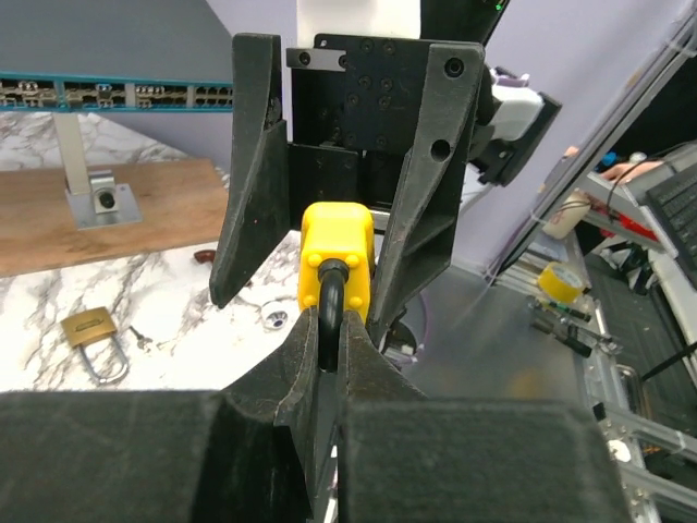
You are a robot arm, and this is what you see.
Q1. Report the depth value at the black shackle at (327, 295). Tell me briefly.
A1. Roughly 0.140 m.

Q2. Can you tell how far the surface at (486, 293) is from the camera? Tell me briefly.
A2. It's 0.918 m away.

Q3. What's the depth to the surface at (655, 207)? Tell me briefly.
A3. I'd estimate 0.565 m.

Q4. Checking: how far is the surface at (329, 64) from my camera right now? Tell me briefly.
A4. Estimated at 0.202 m.

Q5. How far away from the viewer does the surface at (259, 379) sit? Tell me briefly.
A5. It's about 0.085 m away.

Q6. Between the surface at (88, 240) and the surface at (20, 142), which is nearer the lens? Tell me briefly.
A6. Looks like the surface at (88, 240).

Q7. i need the depth for the surface at (134, 100)
Tell me briefly.
A7. The depth is 0.489 m.

